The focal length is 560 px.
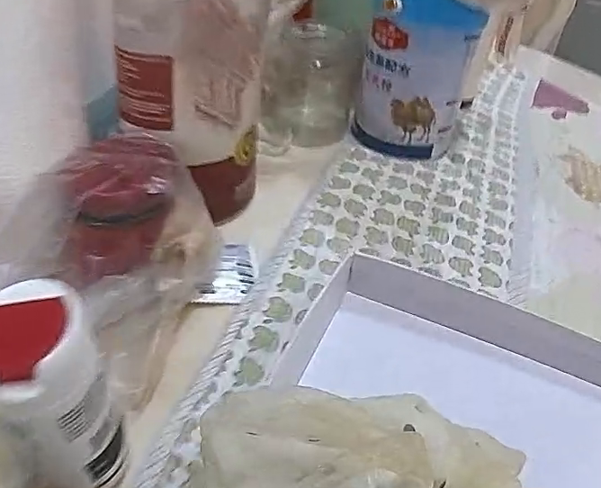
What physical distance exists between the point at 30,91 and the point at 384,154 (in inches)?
12.84

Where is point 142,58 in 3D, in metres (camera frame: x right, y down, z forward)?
(-0.102, -0.122, 0.332)

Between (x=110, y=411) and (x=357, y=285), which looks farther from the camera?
(x=357, y=285)

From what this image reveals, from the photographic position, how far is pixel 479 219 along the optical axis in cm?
45.3

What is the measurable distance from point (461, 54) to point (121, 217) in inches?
12.37

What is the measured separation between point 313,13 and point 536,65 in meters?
0.41

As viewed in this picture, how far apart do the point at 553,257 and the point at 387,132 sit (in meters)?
0.19

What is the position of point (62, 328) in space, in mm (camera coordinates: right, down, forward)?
(-93, 28, 201)

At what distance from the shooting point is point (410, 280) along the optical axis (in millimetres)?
343

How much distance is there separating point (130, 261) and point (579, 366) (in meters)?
0.28

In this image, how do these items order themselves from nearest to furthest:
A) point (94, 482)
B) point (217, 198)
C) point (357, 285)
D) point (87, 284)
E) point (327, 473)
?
point (327, 473) < point (94, 482) < point (87, 284) < point (357, 285) < point (217, 198)

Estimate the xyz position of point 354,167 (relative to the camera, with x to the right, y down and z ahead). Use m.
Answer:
(0.047, -0.069, 0.492)

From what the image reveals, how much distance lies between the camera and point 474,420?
0.968 ft

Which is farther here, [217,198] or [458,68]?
[458,68]

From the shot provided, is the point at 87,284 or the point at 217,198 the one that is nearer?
the point at 87,284

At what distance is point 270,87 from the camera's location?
514 millimetres

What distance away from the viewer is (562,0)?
1293 millimetres

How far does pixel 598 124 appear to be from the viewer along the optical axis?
672 millimetres

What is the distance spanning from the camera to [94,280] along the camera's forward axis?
0.998ft

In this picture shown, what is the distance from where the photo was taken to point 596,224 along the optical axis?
477mm

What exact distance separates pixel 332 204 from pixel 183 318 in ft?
0.52

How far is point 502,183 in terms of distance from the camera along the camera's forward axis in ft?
1.65

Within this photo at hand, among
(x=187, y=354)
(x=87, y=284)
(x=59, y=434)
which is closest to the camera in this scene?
(x=59, y=434)
